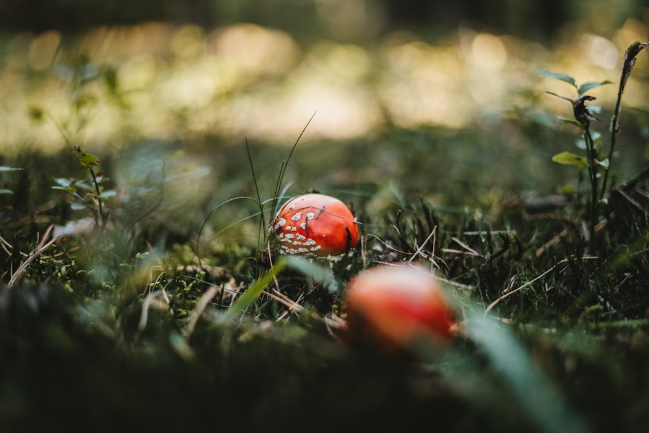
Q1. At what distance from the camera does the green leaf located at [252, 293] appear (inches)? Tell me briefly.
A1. 10.3 inches, roughly.

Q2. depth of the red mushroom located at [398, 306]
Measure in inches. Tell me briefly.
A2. Around 9.0 inches.

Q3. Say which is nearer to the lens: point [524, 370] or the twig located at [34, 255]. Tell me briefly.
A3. Point [524, 370], I think.

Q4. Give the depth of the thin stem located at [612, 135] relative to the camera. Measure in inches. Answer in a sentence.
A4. It's 11.8 inches away.

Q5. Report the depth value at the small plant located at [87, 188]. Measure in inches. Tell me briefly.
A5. About 13.1 inches.

